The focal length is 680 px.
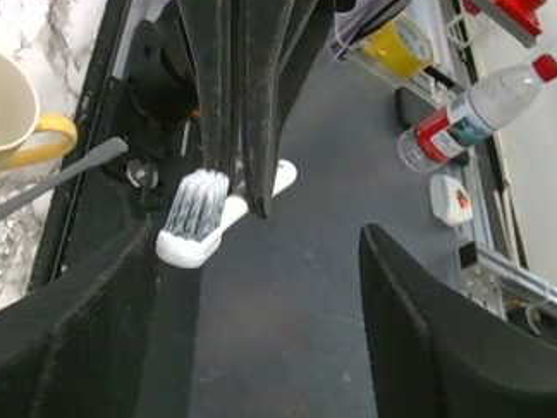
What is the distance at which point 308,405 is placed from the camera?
61.4 cm

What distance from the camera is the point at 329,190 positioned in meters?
0.772

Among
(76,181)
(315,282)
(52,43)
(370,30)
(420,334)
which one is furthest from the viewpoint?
(370,30)

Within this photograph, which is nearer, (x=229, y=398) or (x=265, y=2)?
(x=265, y=2)

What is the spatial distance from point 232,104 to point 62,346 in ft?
0.359

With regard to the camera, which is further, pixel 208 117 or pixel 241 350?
pixel 241 350

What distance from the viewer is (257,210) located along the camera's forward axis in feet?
0.634

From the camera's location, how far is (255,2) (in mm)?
173

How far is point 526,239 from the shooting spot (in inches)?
106.96

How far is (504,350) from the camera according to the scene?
80 mm

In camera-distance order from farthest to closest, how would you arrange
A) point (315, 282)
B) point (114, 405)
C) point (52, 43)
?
point (315, 282), point (52, 43), point (114, 405)

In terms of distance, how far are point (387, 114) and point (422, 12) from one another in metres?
0.306

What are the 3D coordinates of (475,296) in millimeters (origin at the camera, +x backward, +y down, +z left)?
(-874, 111, -253)

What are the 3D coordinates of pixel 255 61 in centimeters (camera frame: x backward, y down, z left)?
(-17.8, -4.0, 0.6)

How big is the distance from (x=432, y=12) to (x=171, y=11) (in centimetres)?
78.4

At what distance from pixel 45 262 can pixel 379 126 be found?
0.528 m

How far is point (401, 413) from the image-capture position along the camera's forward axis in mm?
95

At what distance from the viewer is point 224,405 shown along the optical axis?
1.824ft

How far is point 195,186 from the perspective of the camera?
0.451ft

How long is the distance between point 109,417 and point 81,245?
446mm

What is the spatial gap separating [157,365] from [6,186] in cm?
17.9

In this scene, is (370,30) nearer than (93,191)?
No

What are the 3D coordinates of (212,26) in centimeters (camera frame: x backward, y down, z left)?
(-17.7, -4.9, 1.8)
